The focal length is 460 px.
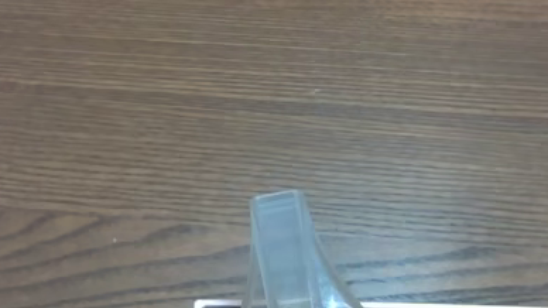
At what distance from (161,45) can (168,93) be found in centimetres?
4.0

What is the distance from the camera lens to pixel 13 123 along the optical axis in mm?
319

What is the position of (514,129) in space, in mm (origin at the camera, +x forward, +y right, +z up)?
(301, 165, 17)

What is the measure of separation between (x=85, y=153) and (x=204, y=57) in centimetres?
10.3

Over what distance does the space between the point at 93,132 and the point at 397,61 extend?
0.21 metres

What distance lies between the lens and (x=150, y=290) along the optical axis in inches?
10.50

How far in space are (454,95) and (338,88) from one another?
8.1 centimetres

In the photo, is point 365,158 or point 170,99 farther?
point 170,99

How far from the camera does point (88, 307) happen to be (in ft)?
0.87

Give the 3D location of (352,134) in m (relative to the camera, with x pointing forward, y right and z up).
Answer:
(0.304, 0.053, 0.012)

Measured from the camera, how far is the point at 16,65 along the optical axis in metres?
0.34

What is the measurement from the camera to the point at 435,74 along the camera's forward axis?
322 millimetres

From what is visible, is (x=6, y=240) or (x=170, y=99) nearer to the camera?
(x=6, y=240)

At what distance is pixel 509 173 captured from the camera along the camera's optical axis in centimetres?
28.7

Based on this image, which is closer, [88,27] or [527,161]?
[527,161]

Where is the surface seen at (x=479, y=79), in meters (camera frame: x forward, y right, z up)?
(0.319, 0.146, 0.053)

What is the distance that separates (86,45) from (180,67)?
6.9 centimetres

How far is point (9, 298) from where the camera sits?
0.27 meters

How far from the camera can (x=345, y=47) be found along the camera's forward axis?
0.34 metres

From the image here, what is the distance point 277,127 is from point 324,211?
0.07m

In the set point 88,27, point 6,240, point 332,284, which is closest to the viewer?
point 332,284

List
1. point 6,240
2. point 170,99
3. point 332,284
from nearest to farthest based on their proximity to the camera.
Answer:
point 332,284
point 6,240
point 170,99

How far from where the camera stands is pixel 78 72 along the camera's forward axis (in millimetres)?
334
